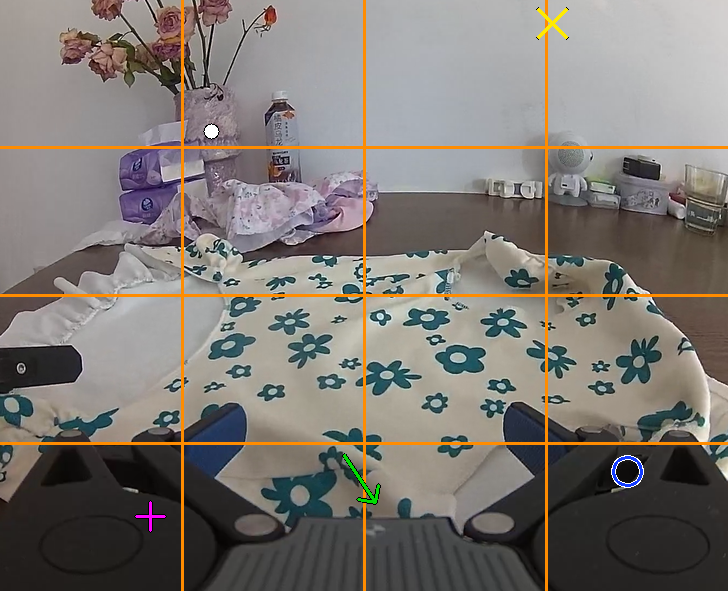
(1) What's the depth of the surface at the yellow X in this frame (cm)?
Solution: 58.2 cm
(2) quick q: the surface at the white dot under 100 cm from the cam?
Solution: Yes
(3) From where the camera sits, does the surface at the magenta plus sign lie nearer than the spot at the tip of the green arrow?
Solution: Yes
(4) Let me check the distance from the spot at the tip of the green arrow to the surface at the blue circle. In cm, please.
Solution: 8.6 cm
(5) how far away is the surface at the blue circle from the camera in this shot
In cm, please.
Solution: 7.0 cm
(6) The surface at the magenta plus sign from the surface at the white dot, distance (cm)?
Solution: 76.8 cm
